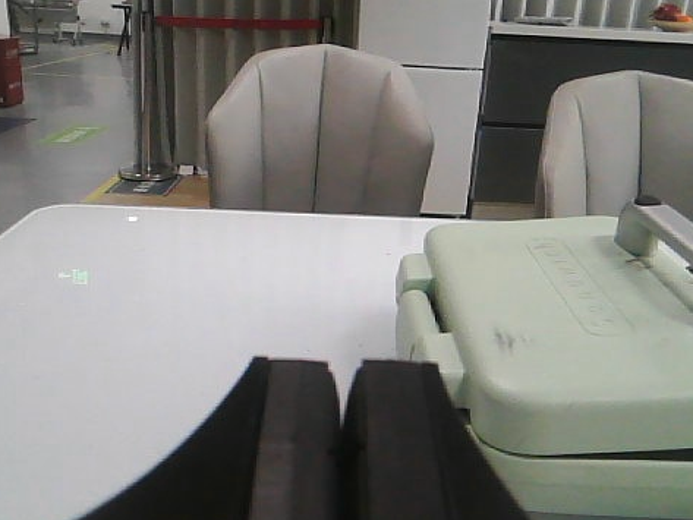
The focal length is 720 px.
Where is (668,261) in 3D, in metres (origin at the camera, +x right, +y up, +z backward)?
(0.211, -0.001, -0.475)

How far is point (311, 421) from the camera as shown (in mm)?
98

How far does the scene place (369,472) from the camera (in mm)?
85

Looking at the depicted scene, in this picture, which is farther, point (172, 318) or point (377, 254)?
point (377, 254)

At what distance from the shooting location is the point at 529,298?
44.2 cm

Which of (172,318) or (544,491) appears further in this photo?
(172,318)

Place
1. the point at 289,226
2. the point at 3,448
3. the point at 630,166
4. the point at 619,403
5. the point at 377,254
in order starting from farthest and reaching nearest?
the point at 630,166
the point at 289,226
the point at 377,254
the point at 3,448
the point at 619,403

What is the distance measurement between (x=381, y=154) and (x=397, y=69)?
7.64 inches

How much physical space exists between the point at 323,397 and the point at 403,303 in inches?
15.65

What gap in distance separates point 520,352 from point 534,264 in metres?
0.118

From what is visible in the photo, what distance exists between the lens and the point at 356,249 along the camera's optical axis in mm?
820

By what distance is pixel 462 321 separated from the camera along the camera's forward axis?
428 millimetres

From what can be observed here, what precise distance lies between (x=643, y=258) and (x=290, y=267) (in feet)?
1.232

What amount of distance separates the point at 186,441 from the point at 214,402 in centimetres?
42.8

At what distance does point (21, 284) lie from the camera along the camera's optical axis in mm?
680

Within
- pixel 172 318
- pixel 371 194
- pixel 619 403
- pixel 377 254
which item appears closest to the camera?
pixel 619 403

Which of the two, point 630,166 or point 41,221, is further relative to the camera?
point 630,166

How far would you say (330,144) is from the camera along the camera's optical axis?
63.85 inches

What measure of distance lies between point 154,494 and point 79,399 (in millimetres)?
460

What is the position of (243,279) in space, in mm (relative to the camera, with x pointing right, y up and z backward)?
(-103, -19, -721)

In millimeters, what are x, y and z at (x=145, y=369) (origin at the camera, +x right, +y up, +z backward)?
(-151, -82, -543)

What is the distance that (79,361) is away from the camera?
549 mm

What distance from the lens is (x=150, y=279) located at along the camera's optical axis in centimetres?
70.8
